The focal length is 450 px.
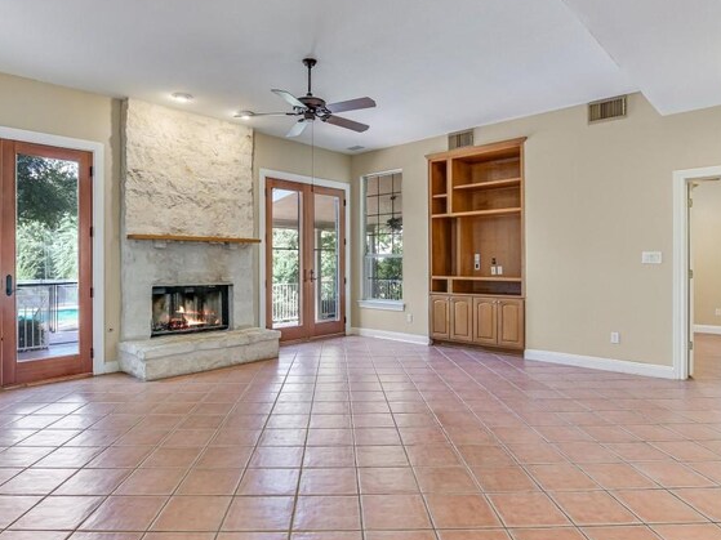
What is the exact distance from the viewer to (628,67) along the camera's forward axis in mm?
3923

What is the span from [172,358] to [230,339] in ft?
2.47

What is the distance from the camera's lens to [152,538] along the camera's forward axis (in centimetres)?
205

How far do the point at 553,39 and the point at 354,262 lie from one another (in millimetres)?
4938

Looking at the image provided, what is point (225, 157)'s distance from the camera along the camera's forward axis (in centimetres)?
609

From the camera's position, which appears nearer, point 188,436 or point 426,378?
point 188,436

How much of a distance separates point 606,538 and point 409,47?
3785 millimetres

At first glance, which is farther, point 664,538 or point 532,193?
point 532,193

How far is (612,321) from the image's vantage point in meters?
5.46

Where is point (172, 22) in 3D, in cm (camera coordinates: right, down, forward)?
(-150, -197, 354)

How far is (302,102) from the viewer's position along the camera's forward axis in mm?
4159

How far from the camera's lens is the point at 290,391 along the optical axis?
4.49m

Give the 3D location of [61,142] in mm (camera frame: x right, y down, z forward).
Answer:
(-3276, -1395, 4822)

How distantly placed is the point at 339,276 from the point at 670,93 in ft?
16.9

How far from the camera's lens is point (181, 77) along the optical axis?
183 inches

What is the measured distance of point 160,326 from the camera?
5675 millimetres

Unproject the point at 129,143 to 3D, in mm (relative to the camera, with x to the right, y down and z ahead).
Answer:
(-2706, -1478, 5194)

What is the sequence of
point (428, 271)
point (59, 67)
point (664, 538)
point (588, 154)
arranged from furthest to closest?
1. point (428, 271)
2. point (588, 154)
3. point (59, 67)
4. point (664, 538)

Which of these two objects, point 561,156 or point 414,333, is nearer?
point 561,156

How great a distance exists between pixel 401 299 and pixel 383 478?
5.04 metres

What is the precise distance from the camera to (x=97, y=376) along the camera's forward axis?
5017 millimetres

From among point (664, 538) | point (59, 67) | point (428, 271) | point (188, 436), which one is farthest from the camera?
point (428, 271)

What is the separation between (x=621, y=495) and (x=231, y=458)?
2.28 meters
